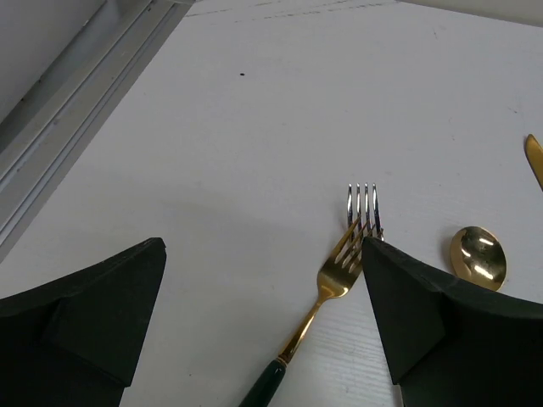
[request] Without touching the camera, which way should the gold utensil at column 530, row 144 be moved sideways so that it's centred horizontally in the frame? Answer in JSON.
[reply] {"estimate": "left"}
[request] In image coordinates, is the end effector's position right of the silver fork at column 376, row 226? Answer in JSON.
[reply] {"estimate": false}
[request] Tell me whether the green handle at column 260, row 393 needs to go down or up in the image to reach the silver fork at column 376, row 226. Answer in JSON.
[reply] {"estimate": "up"}
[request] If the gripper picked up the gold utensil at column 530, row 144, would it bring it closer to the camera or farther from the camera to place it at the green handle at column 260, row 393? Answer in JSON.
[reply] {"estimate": "closer"}
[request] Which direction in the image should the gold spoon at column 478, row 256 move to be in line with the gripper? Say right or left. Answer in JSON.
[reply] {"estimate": "left"}
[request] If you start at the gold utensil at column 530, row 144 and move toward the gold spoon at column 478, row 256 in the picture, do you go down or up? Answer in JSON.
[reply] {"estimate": "down"}
